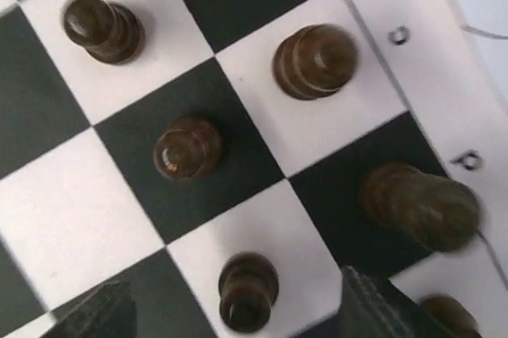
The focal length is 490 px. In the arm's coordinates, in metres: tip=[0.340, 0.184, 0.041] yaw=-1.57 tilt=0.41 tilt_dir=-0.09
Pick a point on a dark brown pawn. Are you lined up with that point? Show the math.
Dark brown pawn: at (103, 27)
Where the gripper would land: (246, 286)
Gap right in the picture: about -0.029 m
Gap up in the picture: about 0.056 m
Picture right, in the arm's axes = (cos(yaw), sin(yaw)) = (cos(-1.57), sin(-1.57)) = (0.001, -1.000)
Picture up, in the arm's axes = (-sin(yaw), cos(yaw)) = (1.000, 0.001)
Move = gap right * picture right + gap up * picture up = -0.029 * (0.001, -1.000) + 0.056 * (1.000, 0.001) = (0.056, 0.029) m
Target = tip + move = (0.340, 0.184) + (0.056, 0.029) = (0.396, 0.213) m
Distance to move = sqrt(0.056^2 + 0.029^2) = 0.063 m
Lined up (within 0.02 m)? 0.063 >= 0.02, so no
